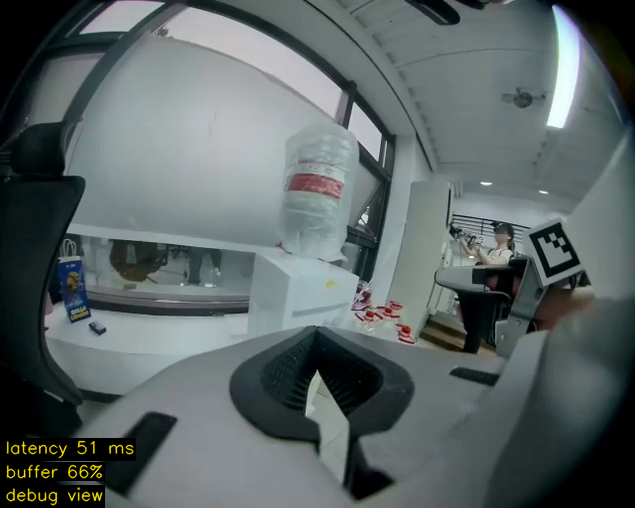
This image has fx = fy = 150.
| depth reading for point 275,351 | 7 cm |
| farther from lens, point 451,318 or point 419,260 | point 451,318 |
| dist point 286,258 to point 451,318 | 279 cm |
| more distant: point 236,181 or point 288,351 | point 236,181 |
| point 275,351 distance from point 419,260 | 165 cm |
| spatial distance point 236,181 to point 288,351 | 92 cm |
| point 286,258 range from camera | 45 cm |
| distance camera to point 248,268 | 91 cm |
